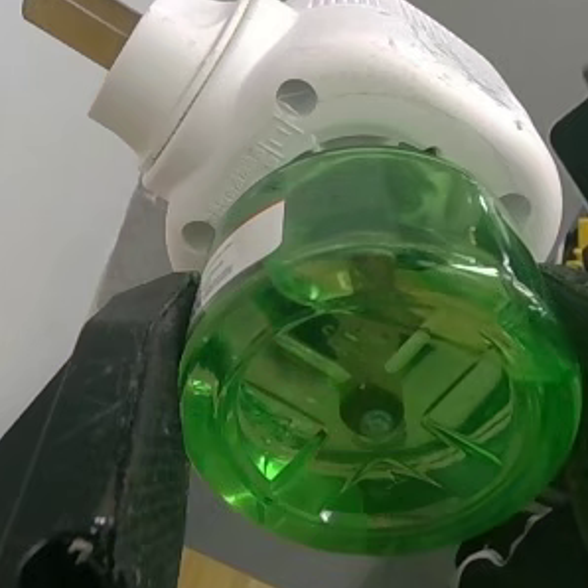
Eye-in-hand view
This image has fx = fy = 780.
1. how wide the green liquid bottle is? Reply in plain English.
Best guess: 3.9 centimetres.
2. Find the distance between the green liquid bottle and the camera. Reply in plain English.
The camera is 8.3 centimetres from the green liquid bottle.
